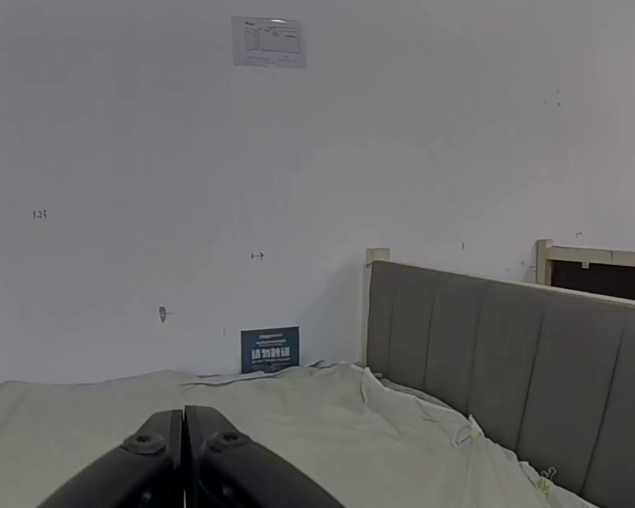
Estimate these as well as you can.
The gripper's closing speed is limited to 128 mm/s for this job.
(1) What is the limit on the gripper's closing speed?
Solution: 128 mm/s
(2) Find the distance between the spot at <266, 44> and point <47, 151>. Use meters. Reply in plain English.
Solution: Around 0.714 meters, point to point.
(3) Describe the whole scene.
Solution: A black gripper points over a bed-like surface covered with rumpled pale cloth, with a grey padded headboard on the right. Behind it is a plain pale wall with a few small marks and a sheet of paper fixed high up. A small dark sign with light writing stands against the wall.
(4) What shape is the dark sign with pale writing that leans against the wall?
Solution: Rectangular
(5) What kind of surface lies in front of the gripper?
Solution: It is a surface covered with a wrinkled, pale cloth.
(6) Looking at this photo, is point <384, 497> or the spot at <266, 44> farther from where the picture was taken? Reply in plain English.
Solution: I'd go with the spot at <266, 44>.
